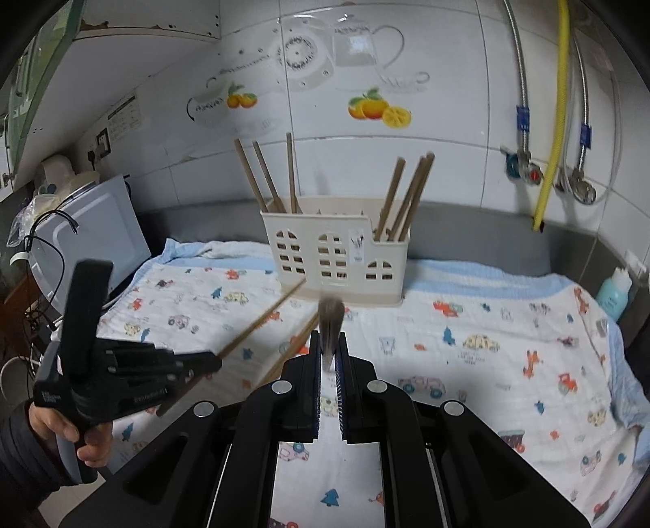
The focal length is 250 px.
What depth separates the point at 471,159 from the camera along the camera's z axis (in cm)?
32.7

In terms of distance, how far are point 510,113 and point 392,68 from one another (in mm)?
206

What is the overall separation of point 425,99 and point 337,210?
9.20 inches

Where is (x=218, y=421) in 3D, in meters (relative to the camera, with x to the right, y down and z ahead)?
(-0.034, 0.046, 0.064)

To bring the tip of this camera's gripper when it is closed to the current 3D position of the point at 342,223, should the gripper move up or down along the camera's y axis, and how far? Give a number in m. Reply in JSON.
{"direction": "up", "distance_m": 0.099}

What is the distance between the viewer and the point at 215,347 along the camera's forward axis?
32.1 cm

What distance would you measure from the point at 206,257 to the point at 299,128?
1.120 feet

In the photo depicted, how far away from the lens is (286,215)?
0.31 meters

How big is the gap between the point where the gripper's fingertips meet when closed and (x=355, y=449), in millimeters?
153

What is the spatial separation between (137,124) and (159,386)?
2.138 feet

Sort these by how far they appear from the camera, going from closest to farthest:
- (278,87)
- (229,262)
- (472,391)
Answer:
(472,391) < (278,87) < (229,262)

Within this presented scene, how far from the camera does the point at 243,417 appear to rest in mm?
64

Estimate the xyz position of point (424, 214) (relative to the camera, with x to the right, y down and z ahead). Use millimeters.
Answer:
(166, -103, 383)

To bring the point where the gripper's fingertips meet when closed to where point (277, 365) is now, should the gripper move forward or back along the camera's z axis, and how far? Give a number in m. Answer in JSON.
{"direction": "forward", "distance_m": 0.158}

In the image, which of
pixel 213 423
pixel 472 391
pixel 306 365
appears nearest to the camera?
pixel 213 423

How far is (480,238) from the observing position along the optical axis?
376 mm

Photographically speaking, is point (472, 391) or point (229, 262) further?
point (229, 262)

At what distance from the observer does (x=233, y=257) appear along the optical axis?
50.2 centimetres

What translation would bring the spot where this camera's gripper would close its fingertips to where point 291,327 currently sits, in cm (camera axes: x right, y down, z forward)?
(-4.7, 3.5, 21.5)

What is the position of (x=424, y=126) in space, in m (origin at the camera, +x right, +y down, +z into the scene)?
(0.158, -0.238, 0.321)

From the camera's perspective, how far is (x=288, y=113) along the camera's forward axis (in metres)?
0.36

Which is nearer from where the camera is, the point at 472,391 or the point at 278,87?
the point at 472,391

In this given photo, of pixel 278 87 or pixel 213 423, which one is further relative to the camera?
pixel 278 87

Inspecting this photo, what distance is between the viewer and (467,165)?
1.101 feet

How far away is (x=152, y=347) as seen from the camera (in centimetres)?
19.6

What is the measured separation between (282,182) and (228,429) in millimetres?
445

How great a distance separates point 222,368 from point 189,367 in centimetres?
11.3
